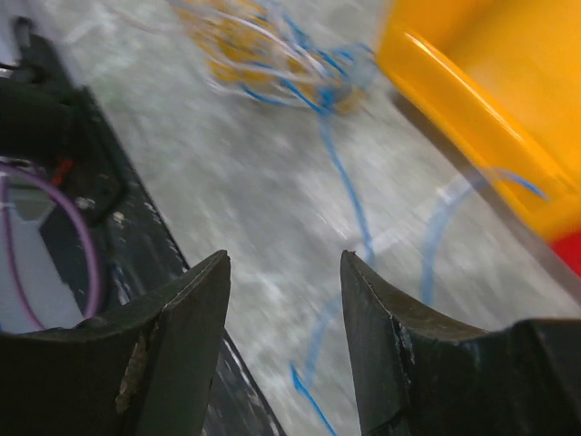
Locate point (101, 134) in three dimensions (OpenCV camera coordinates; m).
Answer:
(-0.173, -0.072, 0.312)

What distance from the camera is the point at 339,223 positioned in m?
0.221

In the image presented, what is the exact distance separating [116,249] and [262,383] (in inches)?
6.49

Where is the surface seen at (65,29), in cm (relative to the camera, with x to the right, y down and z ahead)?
(-22.2, -17.9, 33.9)

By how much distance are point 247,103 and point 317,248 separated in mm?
113

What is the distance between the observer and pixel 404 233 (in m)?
0.204

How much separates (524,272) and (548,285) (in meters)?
0.012

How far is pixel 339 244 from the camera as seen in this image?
0.220m

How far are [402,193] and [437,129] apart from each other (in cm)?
4.0

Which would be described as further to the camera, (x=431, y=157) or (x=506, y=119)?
(x=431, y=157)

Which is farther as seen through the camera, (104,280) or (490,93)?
(104,280)

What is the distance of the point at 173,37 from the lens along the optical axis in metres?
0.282

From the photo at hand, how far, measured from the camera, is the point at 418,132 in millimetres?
203

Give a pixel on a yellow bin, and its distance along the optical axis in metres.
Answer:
(472, 101), 0.153 metres

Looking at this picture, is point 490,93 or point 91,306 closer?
point 490,93

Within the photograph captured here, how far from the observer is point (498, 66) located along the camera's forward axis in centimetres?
18.5

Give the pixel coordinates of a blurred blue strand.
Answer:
[351,192]

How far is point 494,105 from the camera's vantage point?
149 mm

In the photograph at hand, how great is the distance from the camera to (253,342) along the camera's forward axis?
0.243 meters
